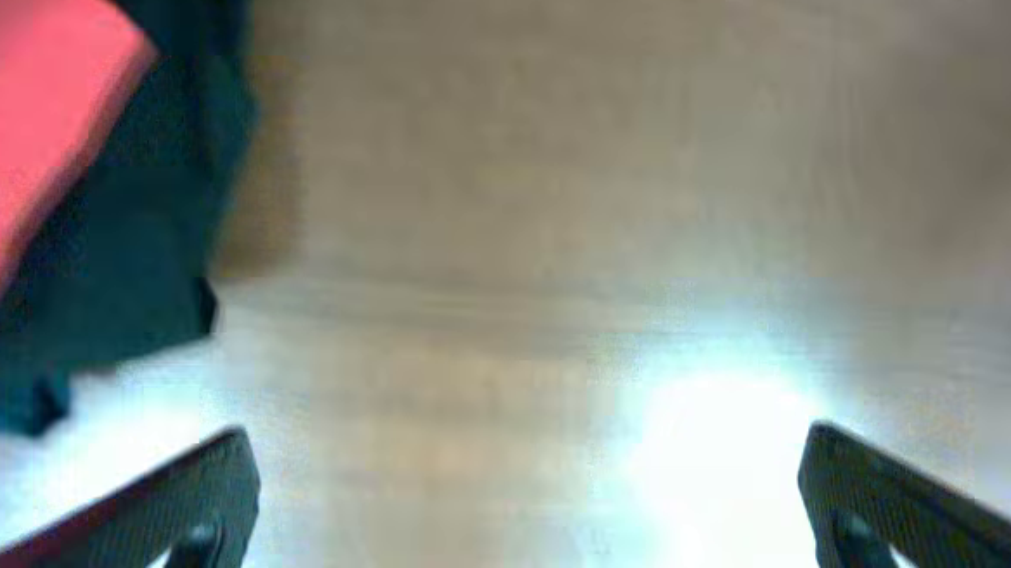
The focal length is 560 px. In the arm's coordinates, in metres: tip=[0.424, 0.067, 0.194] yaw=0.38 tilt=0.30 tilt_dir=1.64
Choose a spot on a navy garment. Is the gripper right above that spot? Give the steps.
Navy garment: at (142, 257)
Going straight down, the gripper lands at: (496, 256)
Gap right in the image: about -0.150 m
Gap up in the image: about 0.008 m
Image right, in the arm's axes = (cos(yaw), sin(yaw)) = (cos(0.38), sin(0.38)) = (0.929, 0.371)
Image up, in the arm's axes = (-sin(yaw), cos(yaw)) = (-0.371, 0.929)
Move = gap right * image right + gap up * image up = -0.150 * (0.929, 0.371) + 0.008 * (-0.371, 0.929) = (-0.142, -0.048) m
New position = tip + move = (0.424, 0.067) + (-0.142, -0.048) = (0.282, 0.019) m
Length of the move = sqrt((-0.142)^2 + (-0.048)^2) = 0.150 m
Lined up (within 0.02 m)? 0.150 >= 0.02, so no
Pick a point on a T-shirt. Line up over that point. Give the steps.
T-shirt: at (49, 101)
Going straight down, the gripper lands at: (496, 256)
Gap right in the image: about -0.165 m
Gap up in the image: about 0.069 m
Image right, in the arm's axes = (cos(yaw), sin(yaw)) = (cos(0.38), sin(0.38)) = (0.929, 0.371)
Image up, in the arm's axes = (-sin(yaw), cos(yaw)) = (-0.371, 0.929)
Move = gap right * image right + gap up * image up = -0.165 * (0.929, 0.371) + 0.069 * (-0.371, 0.929) = (-0.179, 0.003) m
New position = tip + move = (0.424, 0.067) + (-0.179, 0.003) = (0.245, 0.070) m
Length of the move = sqrt((-0.179)^2 + 0.003^2) = 0.179 m
Already lined up (within 0.02 m)? 0.179 >= 0.02, so no
